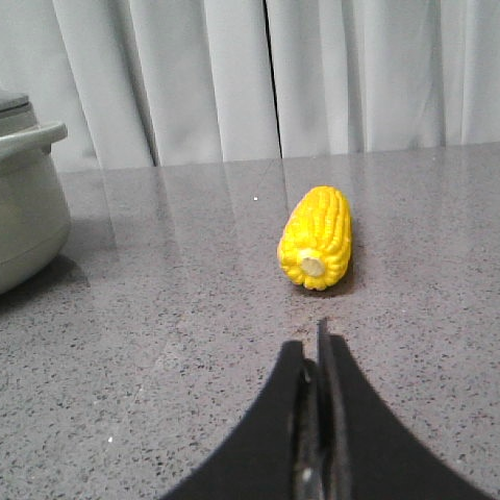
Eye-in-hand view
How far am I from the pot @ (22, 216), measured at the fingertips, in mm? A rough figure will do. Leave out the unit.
343
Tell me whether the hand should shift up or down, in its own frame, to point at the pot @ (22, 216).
down
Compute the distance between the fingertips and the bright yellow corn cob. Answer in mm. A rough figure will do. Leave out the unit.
231
